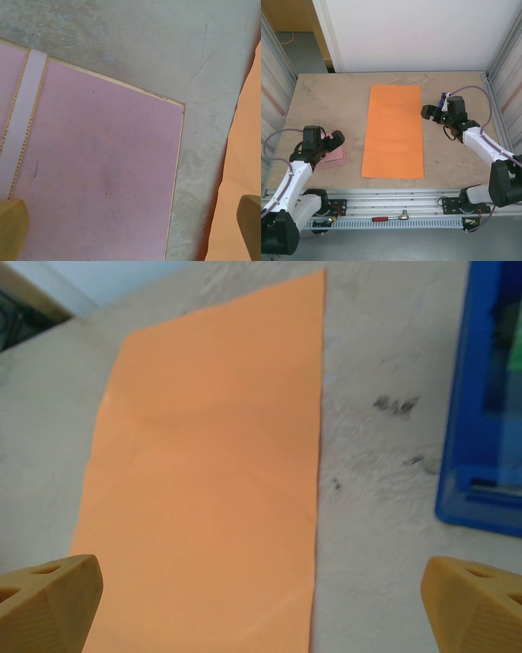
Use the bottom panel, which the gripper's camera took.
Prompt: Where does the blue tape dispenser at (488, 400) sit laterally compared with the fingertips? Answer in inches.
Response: right 5 inches

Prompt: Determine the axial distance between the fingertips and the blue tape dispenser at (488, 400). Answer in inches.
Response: 4 inches

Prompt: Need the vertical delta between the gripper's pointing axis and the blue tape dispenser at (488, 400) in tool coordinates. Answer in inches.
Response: up 1 inch

